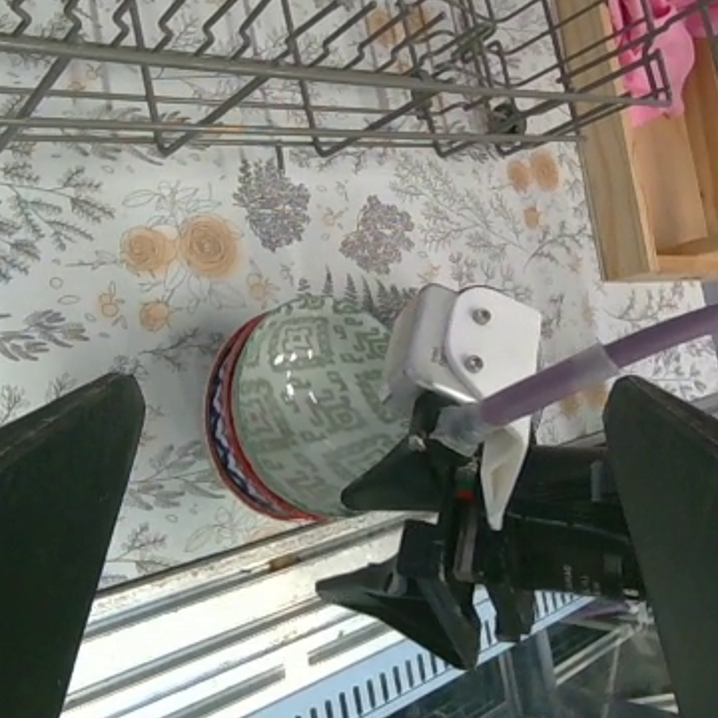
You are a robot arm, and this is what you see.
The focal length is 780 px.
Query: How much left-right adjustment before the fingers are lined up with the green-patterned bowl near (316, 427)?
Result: Left 4.0 centimeters
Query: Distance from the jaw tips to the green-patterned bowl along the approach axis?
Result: 14.7 centimeters
